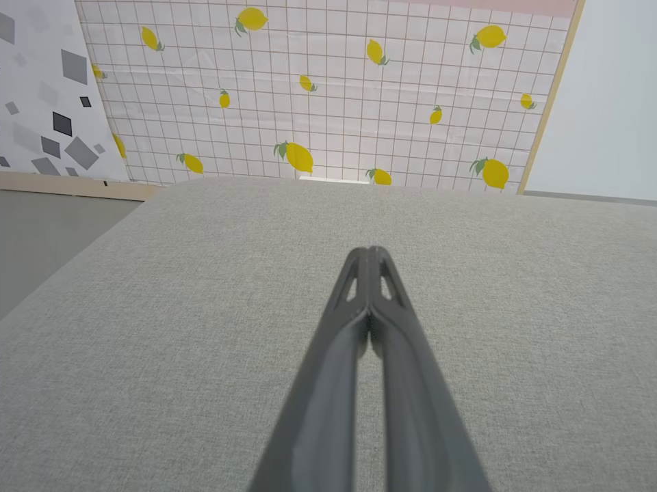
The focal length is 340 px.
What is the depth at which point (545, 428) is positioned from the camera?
0.699 feet

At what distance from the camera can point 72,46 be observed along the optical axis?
929 millimetres

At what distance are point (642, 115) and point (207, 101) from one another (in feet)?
4.389

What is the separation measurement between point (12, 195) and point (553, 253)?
5.585 ft

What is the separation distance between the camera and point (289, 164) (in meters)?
1.046

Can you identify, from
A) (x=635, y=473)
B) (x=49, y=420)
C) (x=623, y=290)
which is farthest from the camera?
(x=623, y=290)

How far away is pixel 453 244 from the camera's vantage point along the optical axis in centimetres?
36.9

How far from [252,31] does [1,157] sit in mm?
1024

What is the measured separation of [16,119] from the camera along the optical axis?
1.086 metres

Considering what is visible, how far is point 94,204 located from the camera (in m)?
1.225

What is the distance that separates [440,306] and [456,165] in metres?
0.791

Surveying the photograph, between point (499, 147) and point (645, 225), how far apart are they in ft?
1.875

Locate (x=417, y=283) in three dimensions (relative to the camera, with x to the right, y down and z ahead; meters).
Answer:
(0.084, 0.035, 0.315)

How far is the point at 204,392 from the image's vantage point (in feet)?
0.809

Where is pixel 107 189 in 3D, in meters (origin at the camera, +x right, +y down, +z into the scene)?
(-0.762, -0.197, 1.199)

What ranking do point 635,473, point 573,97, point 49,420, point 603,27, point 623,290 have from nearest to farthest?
point 635,473, point 49,420, point 623,290, point 603,27, point 573,97

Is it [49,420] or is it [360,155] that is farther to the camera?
[360,155]

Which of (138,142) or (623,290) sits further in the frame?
(138,142)

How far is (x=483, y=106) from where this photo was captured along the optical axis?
0.866m

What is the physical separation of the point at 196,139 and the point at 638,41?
1325 mm

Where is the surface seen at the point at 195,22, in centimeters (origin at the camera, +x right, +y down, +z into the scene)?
(-34.2, -57.6, 85.5)

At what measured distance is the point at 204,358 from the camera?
0.267 meters

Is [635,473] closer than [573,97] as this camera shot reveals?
Yes
